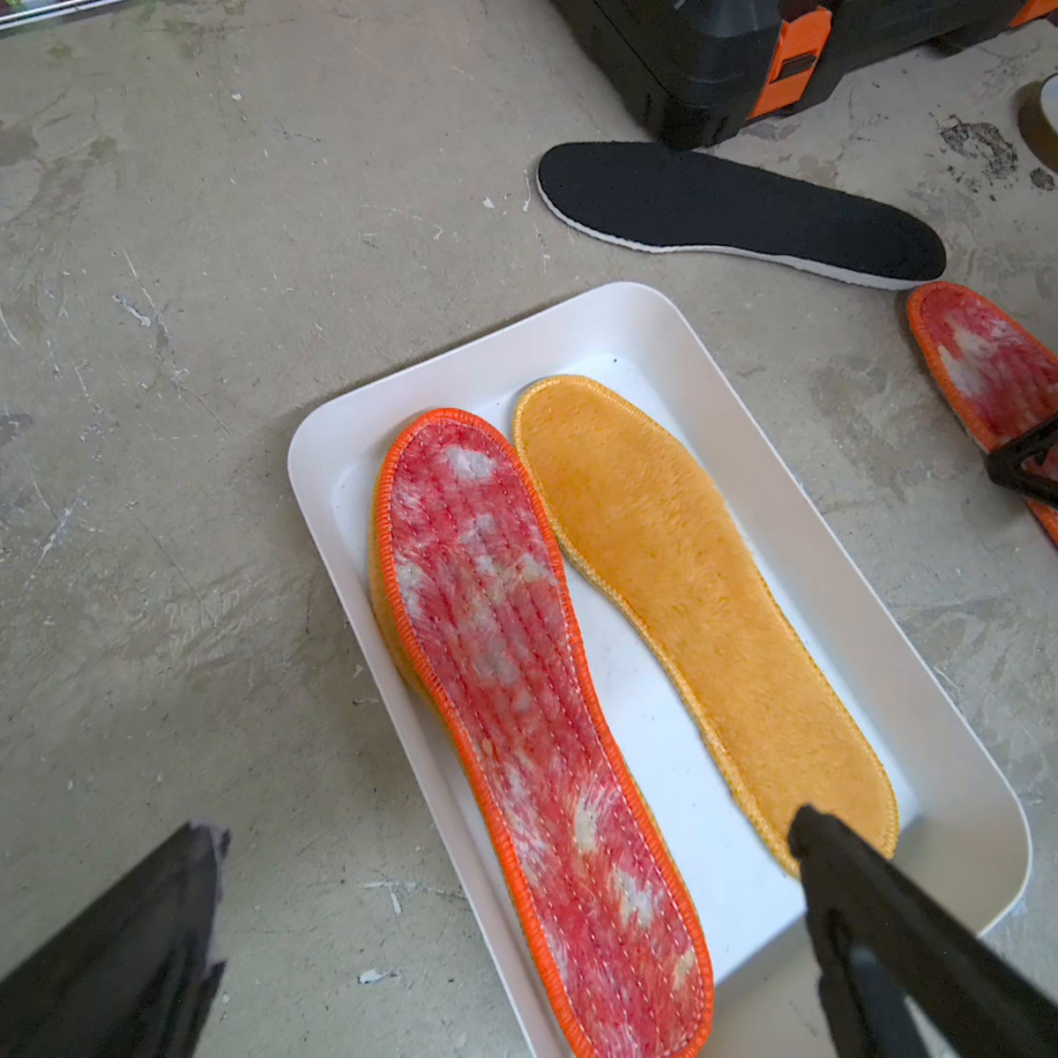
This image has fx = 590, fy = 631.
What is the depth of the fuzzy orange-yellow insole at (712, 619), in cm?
26.1
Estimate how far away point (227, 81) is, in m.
0.357
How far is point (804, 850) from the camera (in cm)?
9.8
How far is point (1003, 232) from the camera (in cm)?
37.3
